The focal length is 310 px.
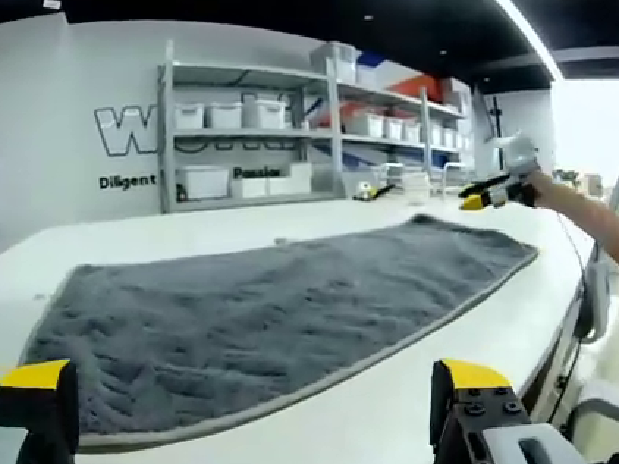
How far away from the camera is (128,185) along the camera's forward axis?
241.3 centimetres

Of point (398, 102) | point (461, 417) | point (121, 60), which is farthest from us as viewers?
point (398, 102)

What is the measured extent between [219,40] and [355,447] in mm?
3407

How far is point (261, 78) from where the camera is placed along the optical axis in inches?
104.19

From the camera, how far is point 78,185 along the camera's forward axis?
2.126 metres

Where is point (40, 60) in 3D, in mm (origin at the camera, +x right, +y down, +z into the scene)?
(-2285, -1559, 1642)

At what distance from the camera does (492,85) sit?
4.733 meters

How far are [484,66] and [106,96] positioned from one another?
5301 mm

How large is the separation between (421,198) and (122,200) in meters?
2.425

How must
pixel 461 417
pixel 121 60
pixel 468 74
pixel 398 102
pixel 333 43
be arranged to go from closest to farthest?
1. pixel 461 417
2. pixel 121 60
3. pixel 333 43
4. pixel 398 102
5. pixel 468 74

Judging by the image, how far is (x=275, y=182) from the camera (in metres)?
2.669

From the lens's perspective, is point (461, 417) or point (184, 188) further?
point (184, 188)

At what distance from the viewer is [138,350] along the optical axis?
183 millimetres

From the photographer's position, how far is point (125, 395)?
13.4cm

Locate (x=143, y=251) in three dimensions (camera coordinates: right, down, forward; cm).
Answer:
(-29.2, 3.6, 49.3)

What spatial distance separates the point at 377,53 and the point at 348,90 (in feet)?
4.338

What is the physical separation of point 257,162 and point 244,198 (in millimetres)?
774

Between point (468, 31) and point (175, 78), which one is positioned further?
point (468, 31)

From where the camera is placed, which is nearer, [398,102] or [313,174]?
[313,174]

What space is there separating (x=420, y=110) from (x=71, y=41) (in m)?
4.313

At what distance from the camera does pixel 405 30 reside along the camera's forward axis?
310.9 centimetres

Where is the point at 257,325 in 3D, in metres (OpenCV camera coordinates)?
(-0.040, 0.074, 0.237)

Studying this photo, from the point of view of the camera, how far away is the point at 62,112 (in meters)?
1.910
